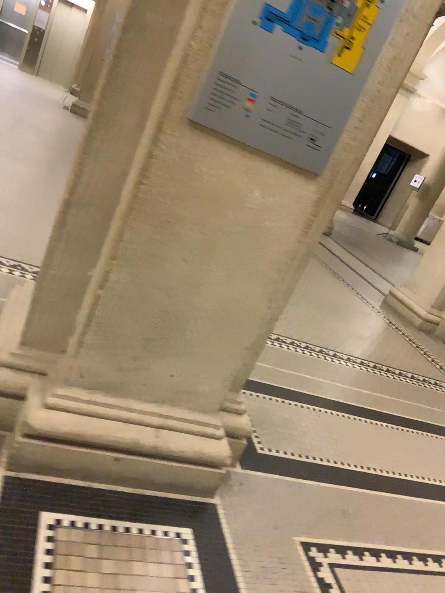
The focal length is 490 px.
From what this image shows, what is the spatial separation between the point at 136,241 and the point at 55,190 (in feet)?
10.5

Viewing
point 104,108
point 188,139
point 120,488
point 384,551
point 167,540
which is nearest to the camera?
point 188,139

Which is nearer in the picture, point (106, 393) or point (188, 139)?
point (188, 139)

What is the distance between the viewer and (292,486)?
6.72 feet

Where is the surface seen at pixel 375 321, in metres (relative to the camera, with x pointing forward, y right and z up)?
(4.98, 1.55, -0.32)

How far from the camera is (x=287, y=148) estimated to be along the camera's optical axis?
4.55 ft

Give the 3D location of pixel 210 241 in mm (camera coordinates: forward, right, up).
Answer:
(1465, -33, 146)

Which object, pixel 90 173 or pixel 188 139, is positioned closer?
pixel 188 139

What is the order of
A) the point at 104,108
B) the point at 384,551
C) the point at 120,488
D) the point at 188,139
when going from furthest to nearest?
the point at 384,551 > the point at 120,488 > the point at 104,108 > the point at 188,139

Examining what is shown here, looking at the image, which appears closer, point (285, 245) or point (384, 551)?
point (285, 245)

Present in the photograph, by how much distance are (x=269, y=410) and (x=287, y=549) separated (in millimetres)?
875

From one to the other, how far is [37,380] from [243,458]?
3.05 ft

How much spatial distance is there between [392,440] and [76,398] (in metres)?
1.93

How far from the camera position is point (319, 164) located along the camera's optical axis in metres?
1.42

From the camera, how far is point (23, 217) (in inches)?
140

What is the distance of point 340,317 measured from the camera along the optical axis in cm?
457

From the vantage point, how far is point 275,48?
4.16 ft

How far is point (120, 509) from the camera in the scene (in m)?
1.57

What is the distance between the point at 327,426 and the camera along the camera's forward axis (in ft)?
8.65

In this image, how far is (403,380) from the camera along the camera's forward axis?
3.74 meters

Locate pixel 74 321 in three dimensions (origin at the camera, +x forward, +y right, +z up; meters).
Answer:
(1.59, -0.48, -0.10)

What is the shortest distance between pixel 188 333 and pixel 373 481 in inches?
52.8

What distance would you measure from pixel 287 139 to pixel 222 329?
62cm
